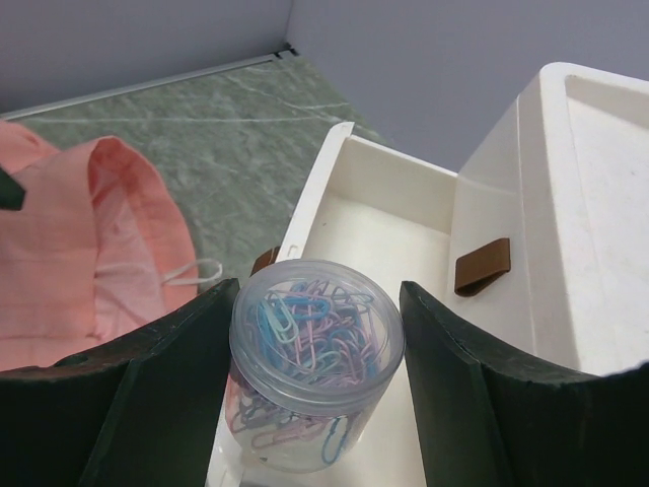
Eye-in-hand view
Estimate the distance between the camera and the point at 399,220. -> 36.7 centimeters
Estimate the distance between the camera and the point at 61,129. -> 42.1 centimeters
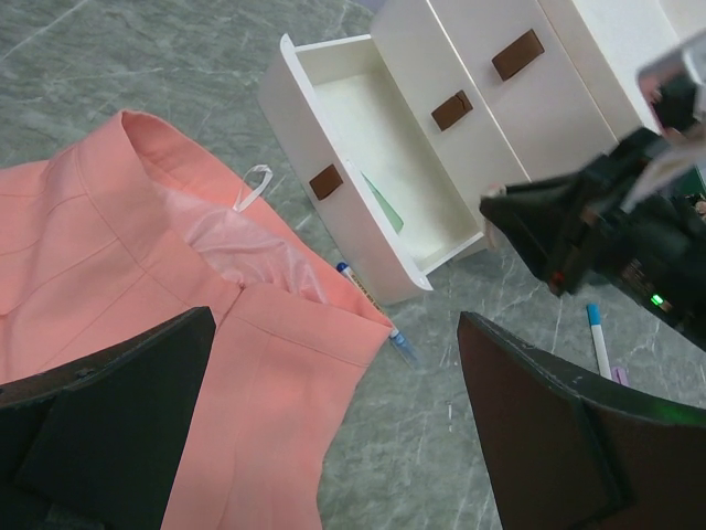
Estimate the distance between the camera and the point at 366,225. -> 39.7 centimeters
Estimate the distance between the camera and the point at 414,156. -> 51.9 centimeters
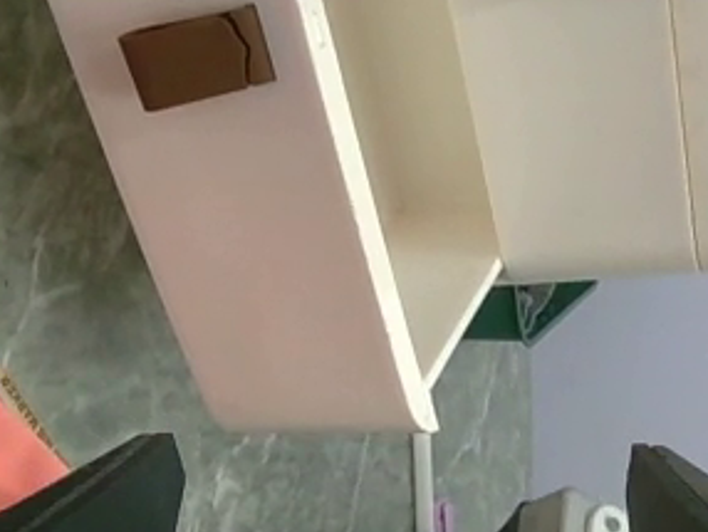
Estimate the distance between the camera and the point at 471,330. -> 68.9 centimeters
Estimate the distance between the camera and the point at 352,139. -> 27.5 centimeters
